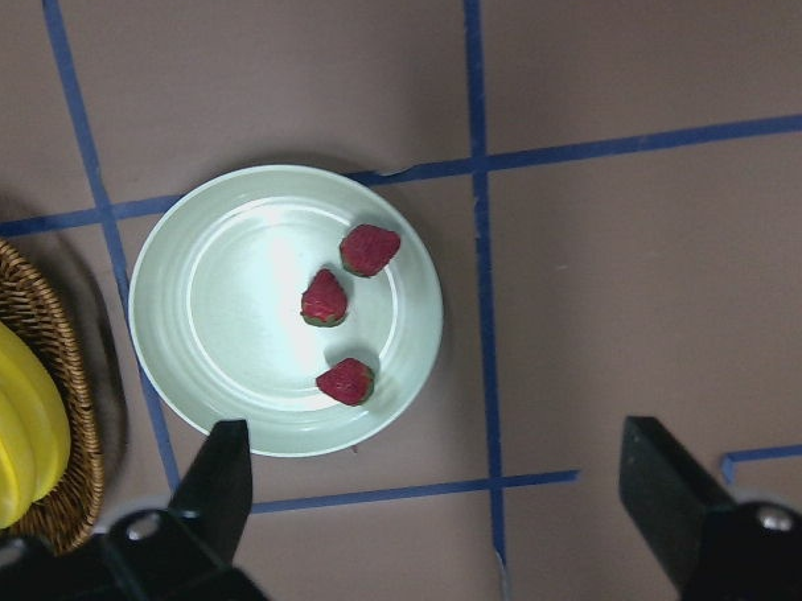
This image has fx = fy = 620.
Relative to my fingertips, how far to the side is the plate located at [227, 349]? 12.5 cm left
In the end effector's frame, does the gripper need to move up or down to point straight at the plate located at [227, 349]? down
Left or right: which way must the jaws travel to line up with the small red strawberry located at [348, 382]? left
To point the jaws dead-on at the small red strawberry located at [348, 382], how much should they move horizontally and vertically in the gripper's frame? 4.4 cm left, 7.5 cm down
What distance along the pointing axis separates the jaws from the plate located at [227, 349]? 24.5 cm
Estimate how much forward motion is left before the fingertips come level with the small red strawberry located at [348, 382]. 22.9 cm
